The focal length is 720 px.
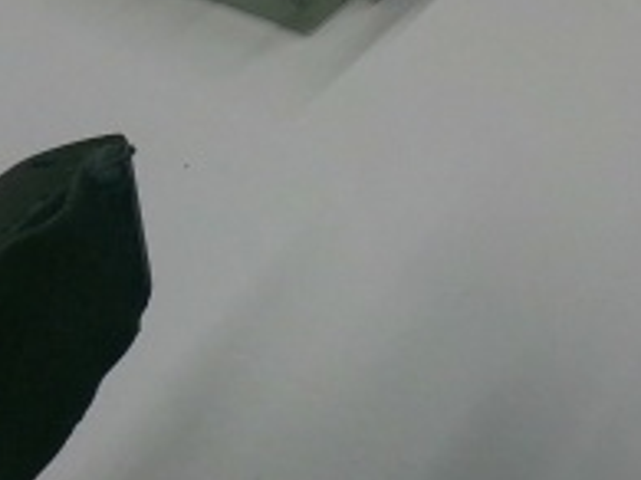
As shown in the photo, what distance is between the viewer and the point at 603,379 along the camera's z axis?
13.4 cm

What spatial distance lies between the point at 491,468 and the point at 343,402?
3.2cm

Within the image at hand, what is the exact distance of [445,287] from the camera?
0.16 meters

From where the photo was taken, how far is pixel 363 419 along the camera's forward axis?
14.3 centimetres

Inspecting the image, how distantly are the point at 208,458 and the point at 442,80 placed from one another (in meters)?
0.12

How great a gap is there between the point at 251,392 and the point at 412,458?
3.7cm

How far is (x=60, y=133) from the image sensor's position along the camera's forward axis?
0.744 feet

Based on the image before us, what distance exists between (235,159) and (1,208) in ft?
0.40

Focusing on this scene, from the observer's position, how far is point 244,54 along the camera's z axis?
0.23m

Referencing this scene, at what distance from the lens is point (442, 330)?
0.15 m

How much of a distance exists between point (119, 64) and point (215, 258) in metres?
0.10

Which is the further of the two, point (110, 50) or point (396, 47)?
point (110, 50)

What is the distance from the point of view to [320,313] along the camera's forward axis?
6.33 inches

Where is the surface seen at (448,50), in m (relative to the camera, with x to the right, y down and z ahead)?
(0.038, -0.056, 0.206)

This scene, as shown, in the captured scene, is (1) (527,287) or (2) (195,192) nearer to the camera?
(1) (527,287)

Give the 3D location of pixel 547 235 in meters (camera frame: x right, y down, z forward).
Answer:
(0.052, -0.001, 0.157)

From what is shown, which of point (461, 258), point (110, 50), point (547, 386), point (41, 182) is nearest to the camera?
point (41, 182)

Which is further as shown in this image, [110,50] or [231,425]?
[110,50]

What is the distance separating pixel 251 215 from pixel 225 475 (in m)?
0.07

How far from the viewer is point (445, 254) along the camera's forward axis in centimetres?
16.2

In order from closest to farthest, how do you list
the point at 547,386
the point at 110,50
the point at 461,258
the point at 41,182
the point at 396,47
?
the point at 41,182 < the point at 547,386 < the point at 461,258 < the point at 396,47 < the point at 110,50

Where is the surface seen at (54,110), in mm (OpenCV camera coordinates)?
(-82, -41, 236)

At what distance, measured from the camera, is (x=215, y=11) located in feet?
0.82
